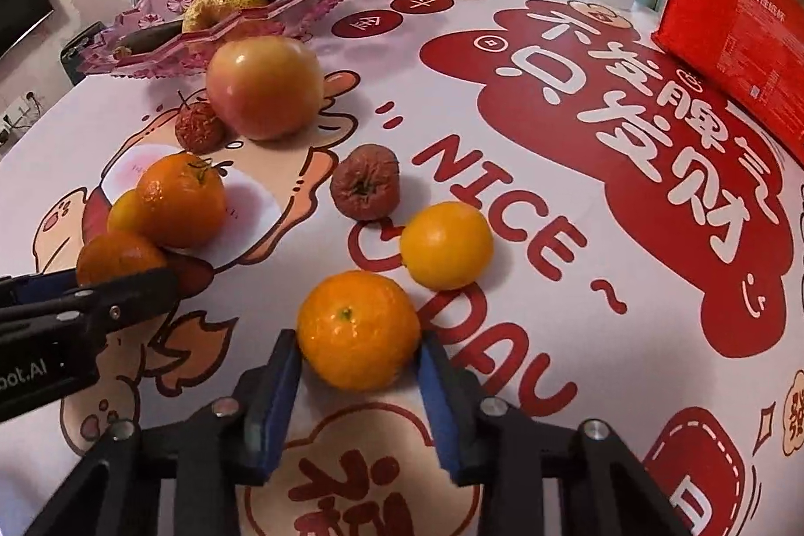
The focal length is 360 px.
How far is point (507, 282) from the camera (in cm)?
13.6
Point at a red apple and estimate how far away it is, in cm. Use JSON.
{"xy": [264, 83], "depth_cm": 15.3}
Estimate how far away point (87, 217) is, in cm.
19.4
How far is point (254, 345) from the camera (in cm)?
13.7
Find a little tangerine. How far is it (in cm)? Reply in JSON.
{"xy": [358, 322], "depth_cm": 10.2}
